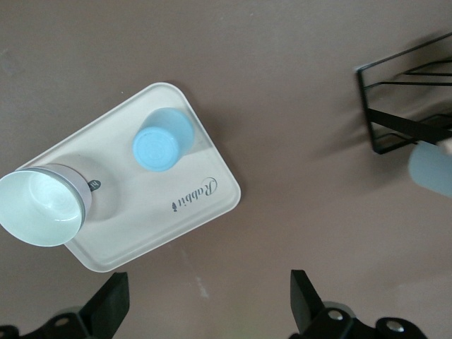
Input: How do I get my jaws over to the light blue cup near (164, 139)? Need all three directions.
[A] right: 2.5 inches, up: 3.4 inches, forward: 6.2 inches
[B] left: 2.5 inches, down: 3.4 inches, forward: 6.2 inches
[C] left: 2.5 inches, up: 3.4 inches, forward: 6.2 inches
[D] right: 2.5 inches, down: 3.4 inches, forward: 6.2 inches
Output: [C]
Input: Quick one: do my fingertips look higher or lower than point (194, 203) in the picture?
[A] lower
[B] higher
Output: [A]
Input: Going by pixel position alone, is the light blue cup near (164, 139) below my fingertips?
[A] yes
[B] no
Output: [B]
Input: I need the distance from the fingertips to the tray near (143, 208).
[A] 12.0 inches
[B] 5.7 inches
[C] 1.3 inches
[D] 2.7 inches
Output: [A]
